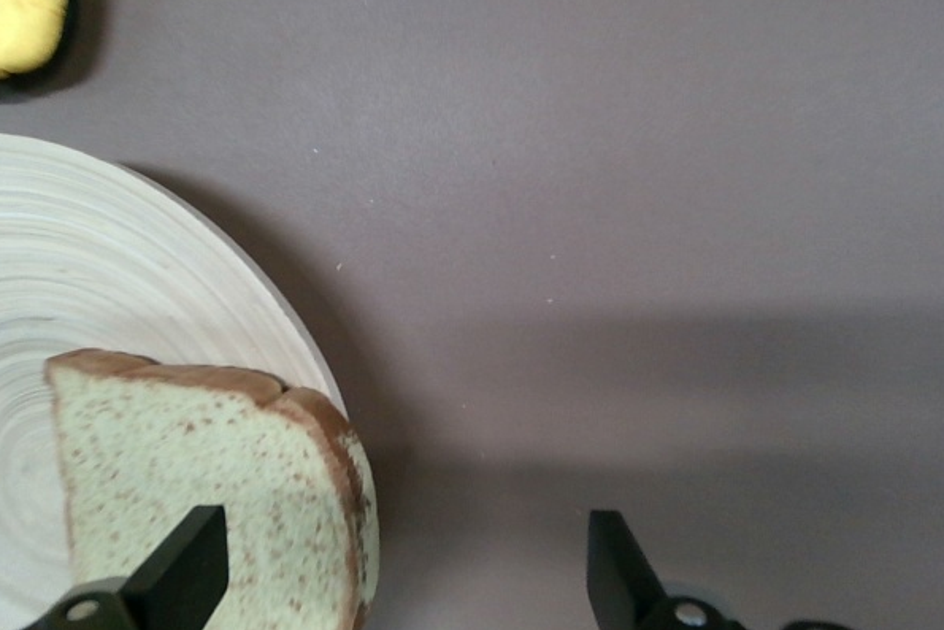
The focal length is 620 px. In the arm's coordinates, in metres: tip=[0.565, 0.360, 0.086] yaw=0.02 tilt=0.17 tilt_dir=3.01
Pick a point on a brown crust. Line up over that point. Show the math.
Brown crust: pixel (306, 407)
Where the gripper would land: (458, 432)
Gap right in the image ≈ -0.041 m
Gap up in the image ≈ 0.023 m
Image right, in the arm's axes = (cos(yaw), sin(yaw)) = (cos(0.02), sin(0.02)) = (1.000, 0.020)
Image up, in the arm's axes = (-sin(yaw), cos(yaw)) = (-0.020, 1.000)
Move = gap right · image right + gap up · image up = -0.041 · (1.000, 0.020) + 0.023 · (-0.020, 1.000) = (-0.041, 0.022) m
Target = tip + move = (0.565, 0.360) + (-0.041, 0.022) = (0.524, 0.382) m
Distance to move = √((-0.041)² + 0.022²) = 0.047 m
Already lined up (within 0.02 m)? 0.047 ≥ 0.02, so no
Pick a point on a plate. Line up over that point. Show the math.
Plate: pixel (70, 253)
Where the gripper would land: (458, 432)
Gap right in the image ≈ -0.141 m
Gap up in the image ≈ 0.073 m
Image right, in the arm's axes = (cos(yaw), sin(yaw)) = (cos(0.02), sin(0.02)) = (1.000, 0.020)
Image up, in the arm's axes = (-sin(yaw), cos(yaw)) = (-0.020, 1.000)
Move = gap right · image right + gap up · image up = -0.141 · (1.000, 0.020) + 0.073 · (-0.020, 1.000) = (-0.142, 0.070) m
Target = tip + move = (0.565, 0.360) + (-0.142, 0.070) = (0.423, 0.430) m
Distance to move = √((-0.142)² + 0.070²) = 0.158 m
Already lined up (within 0.02 m)? 0.158 ≥ 0.02, so no
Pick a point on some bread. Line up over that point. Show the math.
Bread: pixel (157, 440)
Where the gripper would land: (458, 432)
Gap right in the image ≈ -0.097 m
Gap up in the image ≈ 0.008 m
Image right, in the arm's axes = (cos(yaw), sin(yaw)) = (cos(0.02), sin(0.02)) = (1.000, 0.020)
Image up, in the arm's axes = (-sin(yaw), cos(yaw)) = (-0.020, 1.000)
Move = gap right · image right + gap up · image up = -0.097 · (1.000, 0.020) + 0.008 · (-0.020, 1.000) = (-0.097, 0.006) m
Target = tip + move = (0.565, 0.360) + (-0.097, 0.006) = (0.468, 0.366) m
Distance to move = √((-0.097)² + 0.006²) = 0.097 m
Already lined up (within 0.02 m)? 0.097 ≥ 0.02, so no
